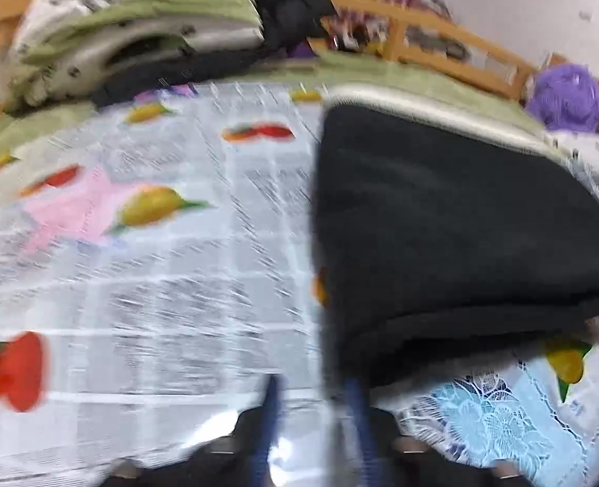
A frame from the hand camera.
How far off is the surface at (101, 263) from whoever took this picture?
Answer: about 0.191 m
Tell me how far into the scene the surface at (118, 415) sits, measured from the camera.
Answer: about 0.119 m
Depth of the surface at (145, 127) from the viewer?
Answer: about 0.373 m
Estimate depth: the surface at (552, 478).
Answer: about 0.102 m
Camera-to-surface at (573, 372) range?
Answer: about 0.159 m
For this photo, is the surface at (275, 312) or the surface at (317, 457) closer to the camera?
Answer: the surface at (317, 457)
